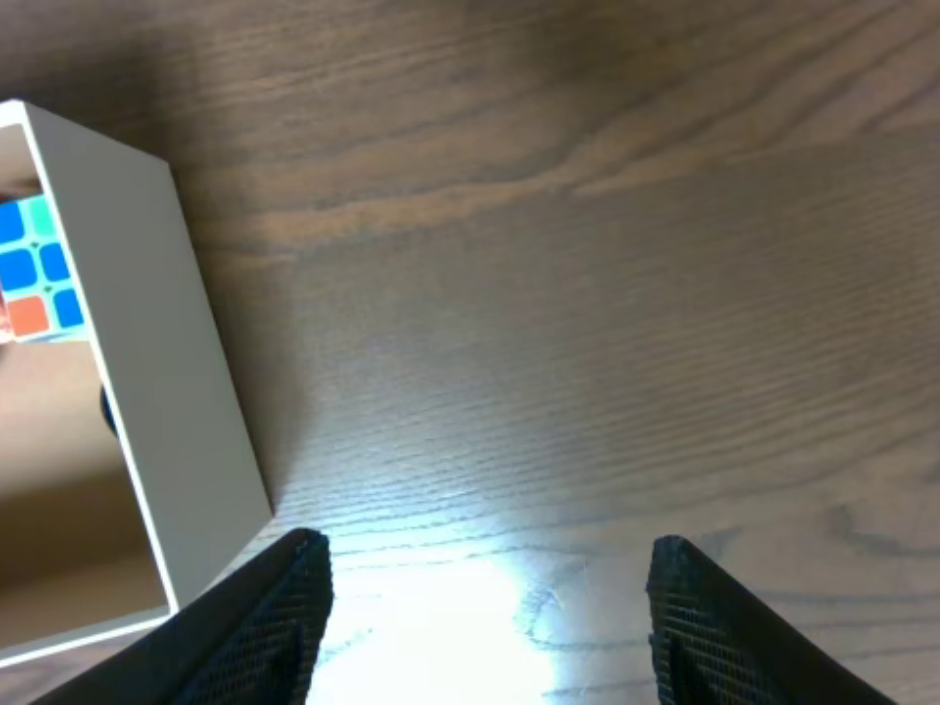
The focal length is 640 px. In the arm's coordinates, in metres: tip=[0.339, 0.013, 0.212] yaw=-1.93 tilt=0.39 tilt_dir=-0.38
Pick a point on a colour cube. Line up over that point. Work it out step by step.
Colour cube: at (24, 241)
Where the gripper would land: (484, 403)
Gap right in the image ≈ -0.186 m
Gap up in the image ≈ 0.072 m
Image right, in the arm's axes = (cos(yaw), sin(yaw)) = (cos(-1.93), sin(-1.93)) = (-0.352, -0.936)
Image up, in the arm's axes = (-sin(yaw), cos(yaw)) = (0.936, -0.352)
Move = gap right × image right + gap up × image up = -0.186 × (-0.352, -0.936) + 0.072 × (0.936, -0.352) = (0.133, 0.149) m
Target = tip + move = (0.339, 0.013) + (0.133, 0.149) = (0.472, 0.162) m
Length of the move = √(0.133² + 0.149²) = 0.200 m
Lined up before moving (within 0.02 m)? 0.200 ≥ 0.02, so no
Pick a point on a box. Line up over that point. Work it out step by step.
Box: at (93, 521)
Where the gripper would land: (484, 403)
Gap right in the image ≈ -0.197 m
Gap up in the image ≈ -0.060 m
Image right, in the arm's axes = (cos(yaw), sin(yaw)) = (cos(-1.93), sin(-1.93)) = (-0.352, -0.936)
Image up, in the arm's axes = (-sin(yaw), cos(yaw)) = (0.936, -0.352)
Move = gap right × image right + gap up × image up = -0.197 × (-0.352, -0.936) + (-0.060) × (0.936, -0.352) = (0.013, 0.206) m
Target = tip + move = (0.339, 0.013) + (0.013, 0.206) = (0.352, 0.219) m
Length of the move = √(0.013² + 0.206²) = 0.206 m
Lined up before moving (within 0.02 m)? 0.206 ≥ 0.02, so no
